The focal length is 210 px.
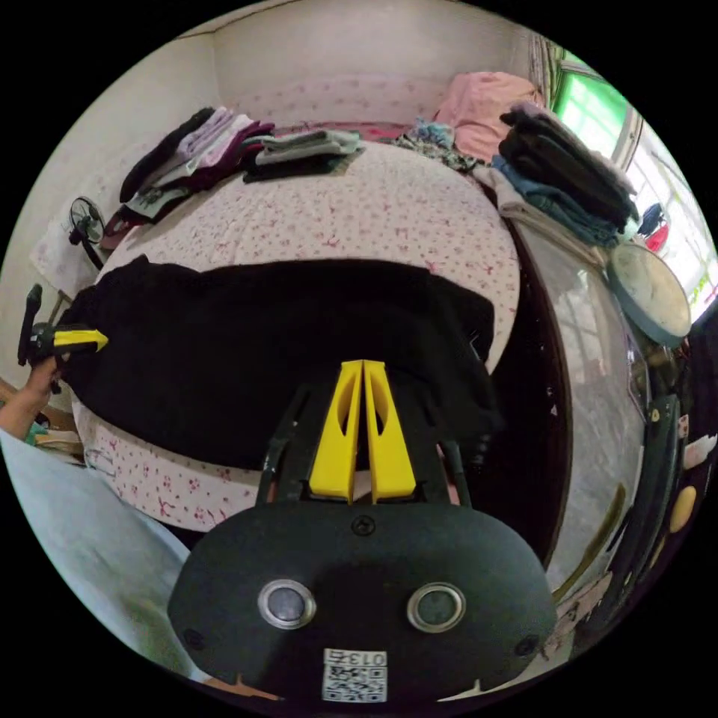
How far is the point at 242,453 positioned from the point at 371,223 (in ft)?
1.313

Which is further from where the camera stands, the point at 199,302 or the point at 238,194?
the point at 238,194

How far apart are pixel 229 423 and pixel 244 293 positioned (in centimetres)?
15.2

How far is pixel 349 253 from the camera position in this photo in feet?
0.977

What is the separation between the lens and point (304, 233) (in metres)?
0.319

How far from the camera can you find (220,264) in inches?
11.68

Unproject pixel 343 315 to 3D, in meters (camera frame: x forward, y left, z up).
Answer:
(0.205, 0.017, 0.049)

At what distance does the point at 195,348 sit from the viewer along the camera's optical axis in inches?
8.20

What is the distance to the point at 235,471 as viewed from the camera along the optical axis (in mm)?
184

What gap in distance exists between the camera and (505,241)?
1.095 ft

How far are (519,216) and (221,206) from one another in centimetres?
74.3

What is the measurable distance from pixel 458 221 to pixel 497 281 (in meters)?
0.173

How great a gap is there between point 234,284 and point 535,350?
463 millimetres

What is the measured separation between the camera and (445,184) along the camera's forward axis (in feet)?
1.405

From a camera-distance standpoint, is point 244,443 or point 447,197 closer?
point 244,443

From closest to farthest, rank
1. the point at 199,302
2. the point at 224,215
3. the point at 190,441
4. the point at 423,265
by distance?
the point at 190,441
the point at 199,302
the point at 423,265
the point at 224,215

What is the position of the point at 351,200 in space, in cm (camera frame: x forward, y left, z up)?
(36.7, 2.0, 35.0)

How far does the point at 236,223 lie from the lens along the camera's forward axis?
34.7cm

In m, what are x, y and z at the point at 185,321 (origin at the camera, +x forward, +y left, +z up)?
(0.221, 0.235, 0.057)

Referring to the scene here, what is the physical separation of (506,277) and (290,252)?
0.367 m

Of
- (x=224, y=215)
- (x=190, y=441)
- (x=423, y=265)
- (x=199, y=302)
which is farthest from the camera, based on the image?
(x=224, y=215)

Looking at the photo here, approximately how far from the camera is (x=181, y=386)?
0.194m

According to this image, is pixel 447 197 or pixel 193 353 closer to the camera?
pixel 193 353
